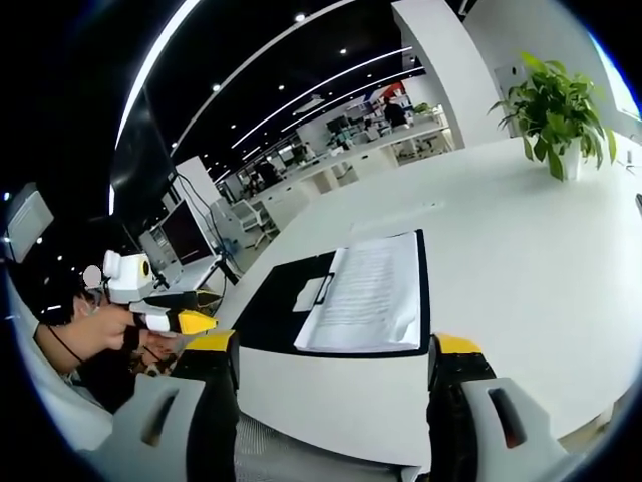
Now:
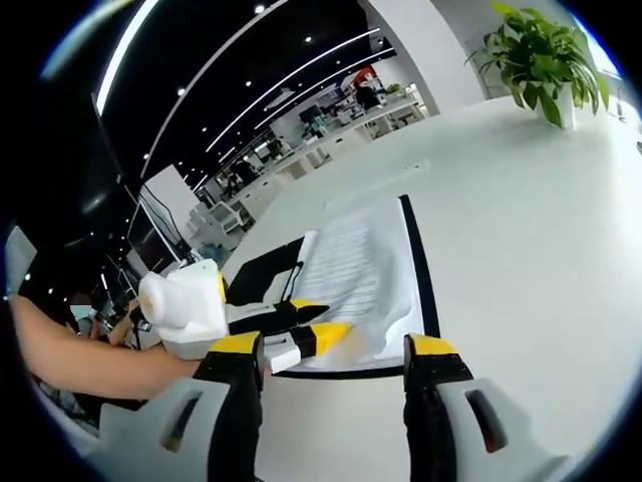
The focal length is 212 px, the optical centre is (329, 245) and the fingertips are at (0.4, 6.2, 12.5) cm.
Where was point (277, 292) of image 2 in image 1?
[311, 294]
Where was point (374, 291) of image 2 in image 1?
[389, 301]
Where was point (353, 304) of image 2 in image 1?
[373, 309]
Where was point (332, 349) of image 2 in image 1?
[355, 338]
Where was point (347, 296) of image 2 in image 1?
[369, 303]
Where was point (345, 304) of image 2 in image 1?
[367, 309]
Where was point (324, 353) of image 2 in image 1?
[349, 340]
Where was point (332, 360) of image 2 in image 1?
[355, 345]
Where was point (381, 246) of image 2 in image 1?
[398, 269]
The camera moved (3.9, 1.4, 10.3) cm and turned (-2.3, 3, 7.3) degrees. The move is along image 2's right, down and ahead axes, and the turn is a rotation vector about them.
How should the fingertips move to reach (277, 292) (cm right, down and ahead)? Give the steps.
Same point in image 1: (311, 294)
Lens distortion: small
Corrected for the turn = (311, 294) rotated by (2.3, -3, -7.3) degrees = (306, 288)
Disparity in x = 306 - 277 = 29 px
Pixels from centre = 306 - 329 = -23 px
Depth = (focal length × move right - pixels from centre × move ahead) / disparity = (212 × 3.9 - (-23) × 10.3) / 29 = (826.8 - (-236.9)) / 29 = 1063.7 / 29 = 36.7 cm
Right of the camera ≈ -9.4 cm
Down from the camera ≈ 8.5 cm
From the fingertips = (right, down, depth) - fingertips = (-9.4, 8.5, 36.7) - (0.4, 6.2, 12.5) = (-9.8, 2.3, 24.2) cm
Would the fingertips close on that exact spot? no
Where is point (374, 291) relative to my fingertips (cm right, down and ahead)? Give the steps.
Same point in image 1: (389, 301)
Lens distortion: small
Corrected for the turn = (389, 301) rotated by (2.3, -3, -7.3) degrees = (383, 284)
Disparity in x = 383 - 374 = 9 px, too small to triangulate
Depth ≈ 23.9 cm
Right of the camera ≈ 5.2 cm
Down from the camera ≈ 5.4 cm
From the fingertips = (right, down, depth) - fingertips = (5.2, 5.4, 23.9) - (0.4, 6.2, 12.5) = (4.8, -0.8, 11.4) cm
Would the fingertips close on that exact spot? no
